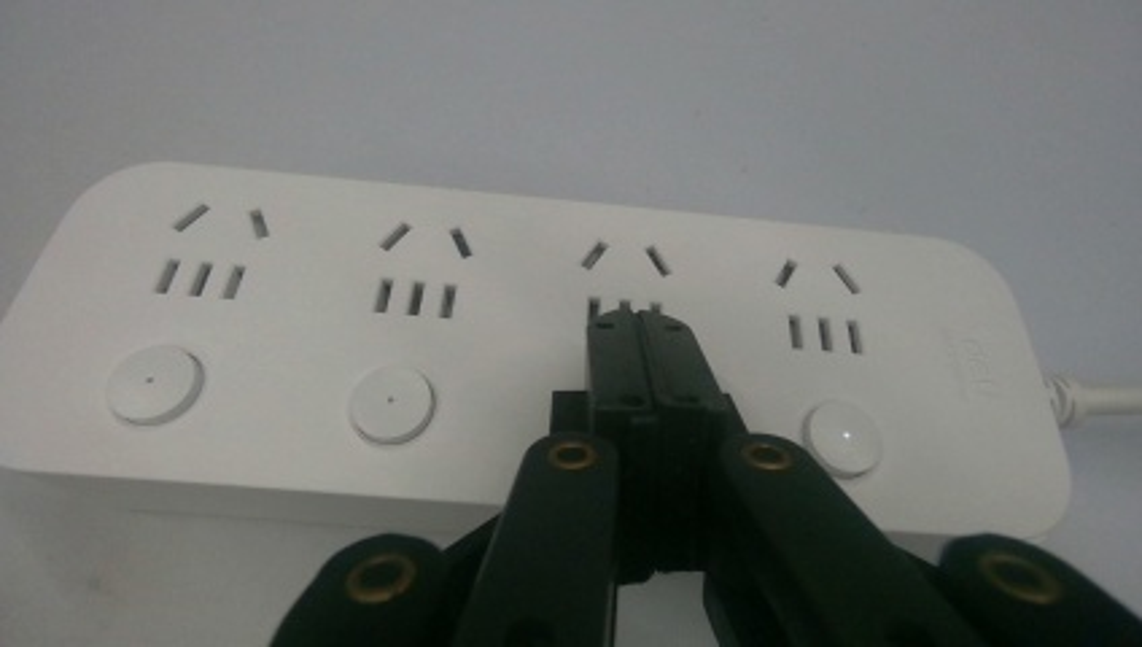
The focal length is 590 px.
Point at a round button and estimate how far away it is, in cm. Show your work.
Pixel: (157, 381)
Edge pixels: (109, 385), (203, 385)
Size in the image = 203 − 109 = 94 px
Actual size ≈ 1.6 cm
Depth = focal length × actual size / size in the image = 590 × 1.6 / 94 = 10.0 cm
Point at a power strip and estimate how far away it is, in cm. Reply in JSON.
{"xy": [292, 343], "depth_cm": 11.0}
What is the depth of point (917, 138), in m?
0.196
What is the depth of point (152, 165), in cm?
12.6
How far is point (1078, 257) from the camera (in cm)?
17.9
